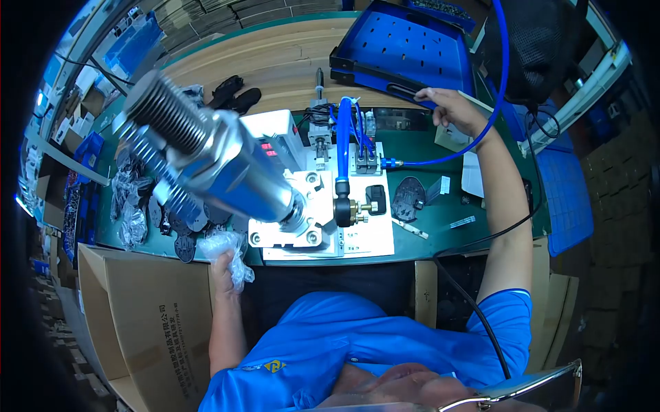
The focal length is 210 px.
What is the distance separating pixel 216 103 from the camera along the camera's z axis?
0.560 meters

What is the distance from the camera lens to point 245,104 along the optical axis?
56.8 cm

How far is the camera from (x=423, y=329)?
0.274 meters

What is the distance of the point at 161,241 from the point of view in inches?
19.77

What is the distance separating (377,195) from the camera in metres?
0.459

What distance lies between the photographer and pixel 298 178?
169 mm

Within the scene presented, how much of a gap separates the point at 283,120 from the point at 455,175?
43.5cm

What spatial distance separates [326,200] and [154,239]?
0.755m

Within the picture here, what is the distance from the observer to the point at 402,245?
1.615 feet

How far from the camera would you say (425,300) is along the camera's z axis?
51.9cm

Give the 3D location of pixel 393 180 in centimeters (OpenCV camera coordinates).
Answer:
(12.7, -5.8, 51.7)

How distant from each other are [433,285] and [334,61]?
28.05 inches

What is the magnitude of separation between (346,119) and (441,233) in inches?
16.14

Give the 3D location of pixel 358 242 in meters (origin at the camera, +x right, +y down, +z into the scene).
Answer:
(0.035, 0.084, 0.456)

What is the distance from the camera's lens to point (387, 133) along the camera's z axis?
1.802 feet

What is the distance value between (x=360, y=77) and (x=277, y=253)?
51.2 centimetres

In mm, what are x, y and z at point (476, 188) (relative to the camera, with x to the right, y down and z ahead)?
(326, -37, 443)
